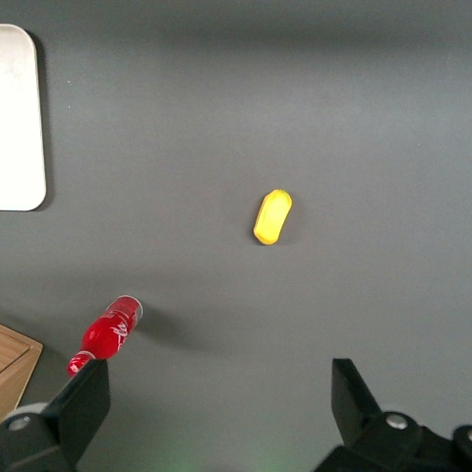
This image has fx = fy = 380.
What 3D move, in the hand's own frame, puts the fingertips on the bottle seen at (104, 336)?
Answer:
17.0 centimetres to the left, 12.3 centimetres down, 33.0 centimetres forward
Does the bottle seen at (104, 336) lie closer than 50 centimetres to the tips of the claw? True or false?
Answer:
true
